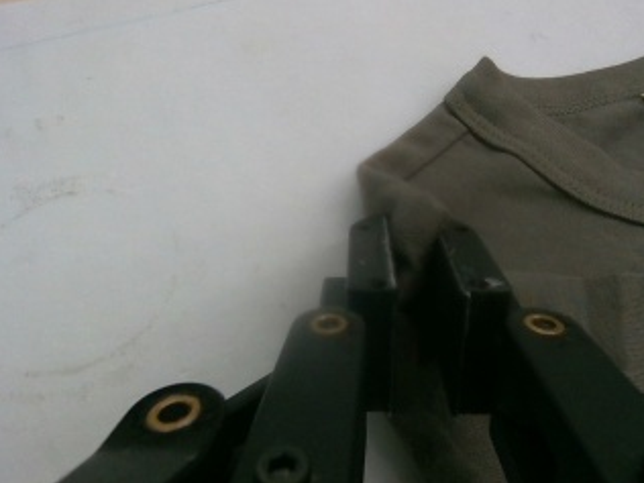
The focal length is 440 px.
Point (557, 19) — depth?
Answer: Roughly 16.9 cm.
Point (367, 70) — depth?
Answer: Roughly 15.3 cm.
Point (431, 365) — depth?
Answer: Roughly 8.6 cm.
